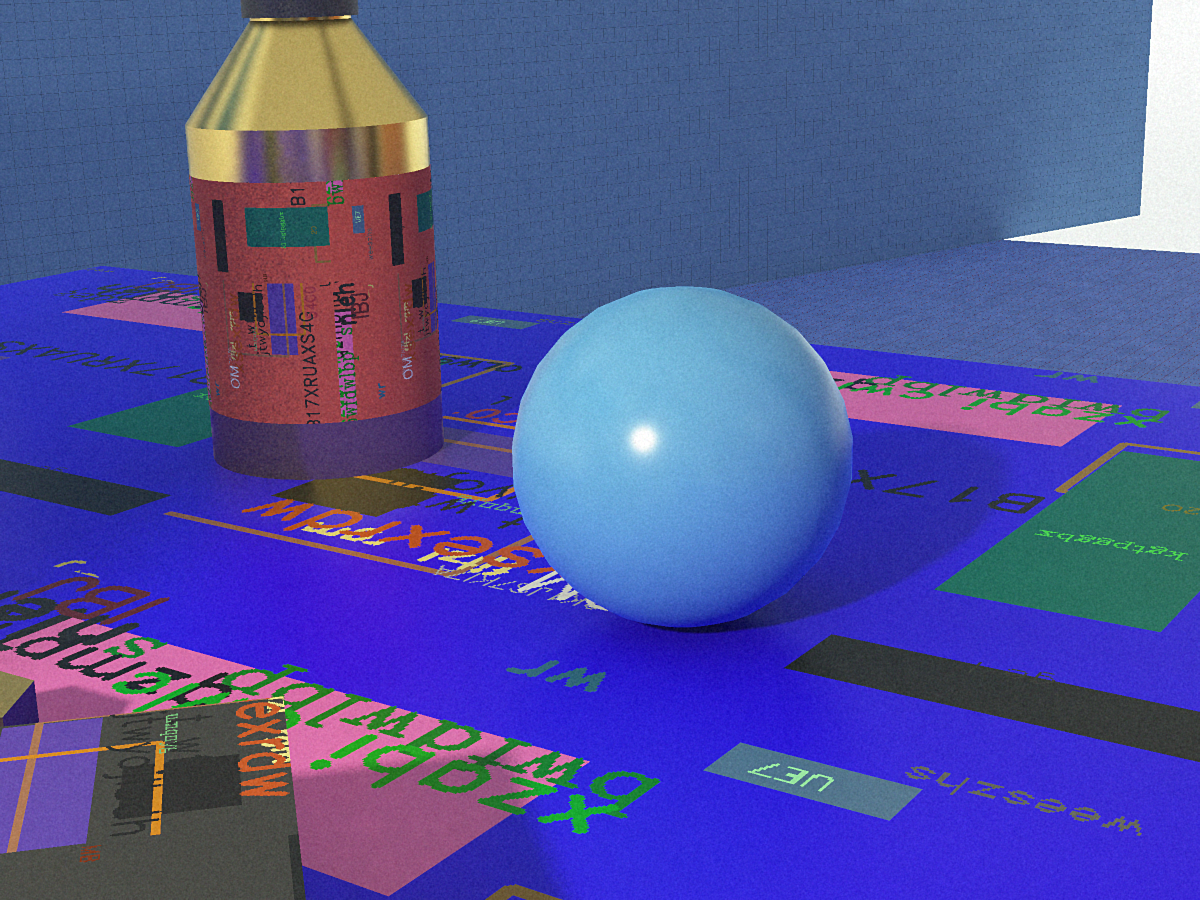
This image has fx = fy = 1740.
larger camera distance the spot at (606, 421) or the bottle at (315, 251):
The bottle at (315, 251).
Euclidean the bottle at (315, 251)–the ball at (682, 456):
0.162 meters.
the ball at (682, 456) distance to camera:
0.308 meters.
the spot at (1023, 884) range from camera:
0.246 meters.
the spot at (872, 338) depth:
3.663 meters.
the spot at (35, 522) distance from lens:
0.421 meters.
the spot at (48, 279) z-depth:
0.761 meters.
